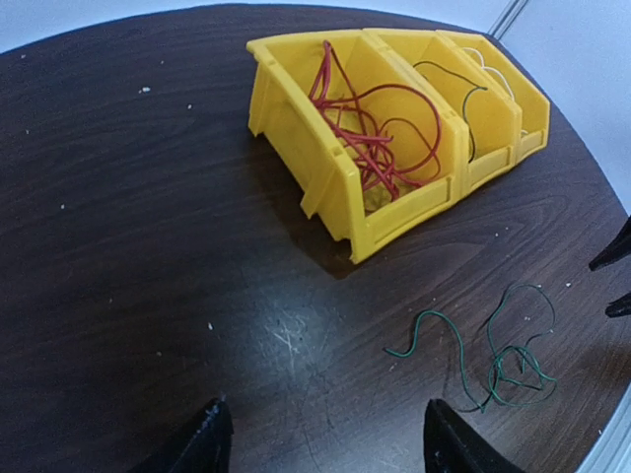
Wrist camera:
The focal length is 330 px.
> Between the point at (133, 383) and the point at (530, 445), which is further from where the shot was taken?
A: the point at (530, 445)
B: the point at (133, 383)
A
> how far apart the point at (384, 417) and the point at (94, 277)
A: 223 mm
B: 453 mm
A
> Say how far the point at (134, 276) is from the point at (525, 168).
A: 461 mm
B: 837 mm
A
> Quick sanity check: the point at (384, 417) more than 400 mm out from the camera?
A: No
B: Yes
A
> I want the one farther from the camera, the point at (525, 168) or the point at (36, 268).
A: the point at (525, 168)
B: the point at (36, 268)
A
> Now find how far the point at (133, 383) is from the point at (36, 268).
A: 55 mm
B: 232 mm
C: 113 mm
C
